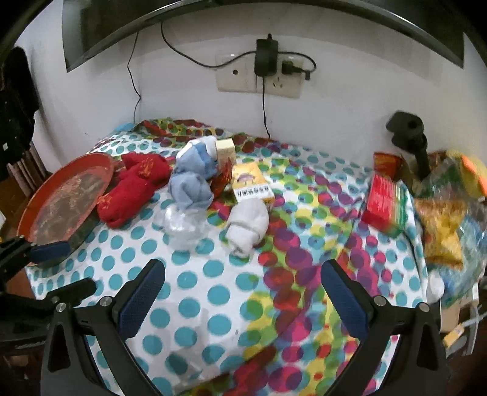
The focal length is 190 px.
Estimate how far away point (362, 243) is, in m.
0.22
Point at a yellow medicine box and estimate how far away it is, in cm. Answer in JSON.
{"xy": [249, 183], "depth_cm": 26.1}
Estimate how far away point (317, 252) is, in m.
0.22
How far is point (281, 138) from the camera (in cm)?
37.9
